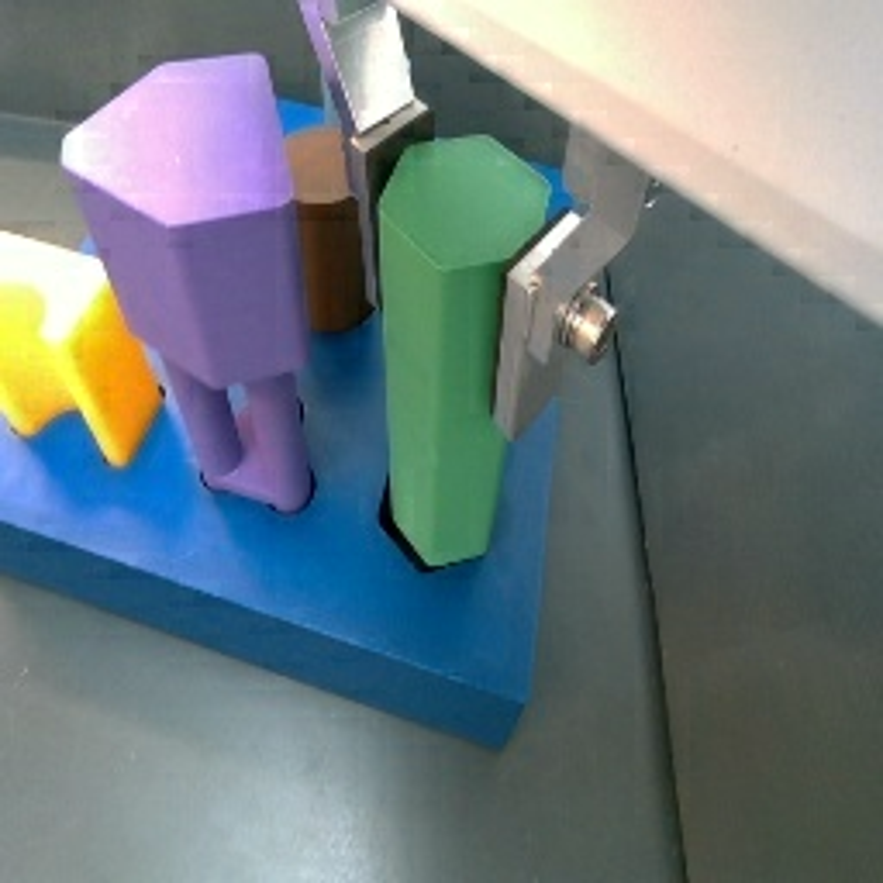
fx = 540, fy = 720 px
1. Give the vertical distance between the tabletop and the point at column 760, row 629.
4 cm
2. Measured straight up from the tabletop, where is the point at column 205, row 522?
5 cm
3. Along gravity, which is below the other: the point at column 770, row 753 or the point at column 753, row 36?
The point at column 770, row 753
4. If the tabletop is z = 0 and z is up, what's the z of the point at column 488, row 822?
0 cm
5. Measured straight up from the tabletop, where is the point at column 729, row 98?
19 cm
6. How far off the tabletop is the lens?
22 cm
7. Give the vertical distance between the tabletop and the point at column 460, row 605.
5 cm
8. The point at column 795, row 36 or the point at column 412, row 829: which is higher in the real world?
The point at column 795, row 36
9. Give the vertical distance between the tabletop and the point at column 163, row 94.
15 cm
